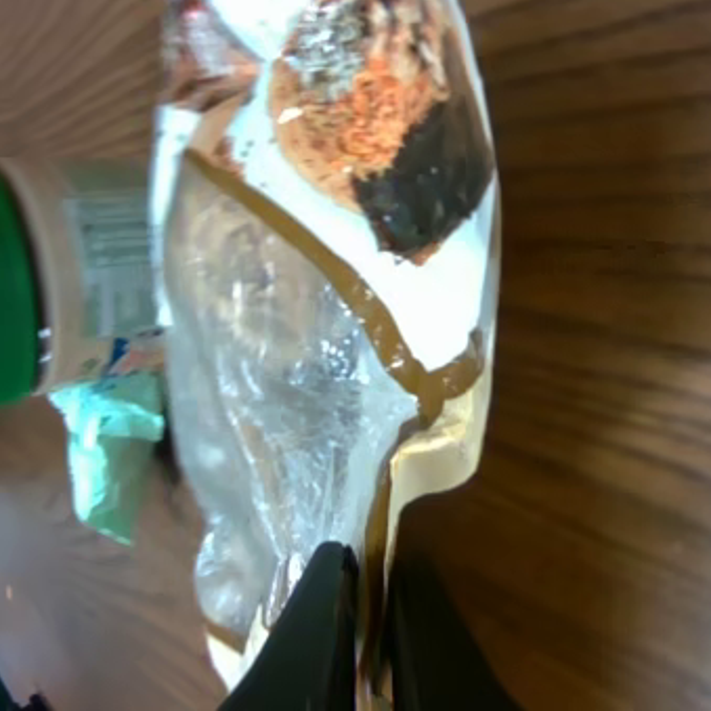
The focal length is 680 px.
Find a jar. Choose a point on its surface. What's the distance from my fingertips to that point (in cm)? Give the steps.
Where the fingertips would meet: at (390, 580), depth ≈ 9.5 cm
Jar: at (9, 240), depth ≈ 16.1 cm
Ahead = object depth − fingertip depth = 16.1 − 9.5 = 6.6 cm
Right of the fingertips ≈ -9.1 cm
Down from the fingertips ≈ -5.6 cm
Distance = √(ahead² + right² + down²) = √(6.6² + (-9.1)² + (-5.6)²) = 12.6 cm
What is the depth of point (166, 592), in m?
0.29
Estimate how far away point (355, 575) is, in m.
0.08
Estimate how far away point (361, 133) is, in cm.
10.4
